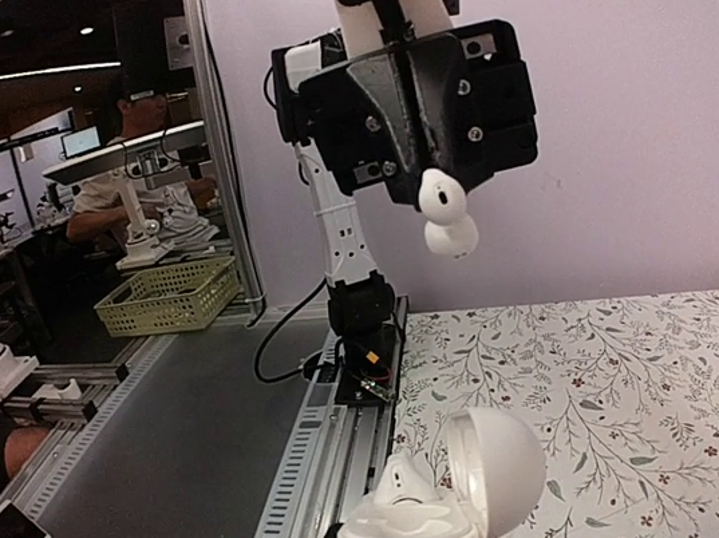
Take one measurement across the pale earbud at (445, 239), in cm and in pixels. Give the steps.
Physical span ~ 1.5 cm
Opposite edges: (427, 243), (478, 234)
Span in pixels = sqrt((478 - 427)**2 + (243 - 234)**2) = 52 px
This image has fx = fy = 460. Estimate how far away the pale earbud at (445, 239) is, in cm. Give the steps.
Distance from the camera = focal length * physical span / span in pixels = 460 * 1.5 / 52 = 13.3 cm
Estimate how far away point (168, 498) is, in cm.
47.2
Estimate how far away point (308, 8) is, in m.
0.63
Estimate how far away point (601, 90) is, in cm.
66.6
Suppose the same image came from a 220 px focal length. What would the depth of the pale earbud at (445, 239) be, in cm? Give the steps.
Distance from the camera = focal length * physical span / span in pixels = 220 * 1.5 / 52 = 6.3 cm
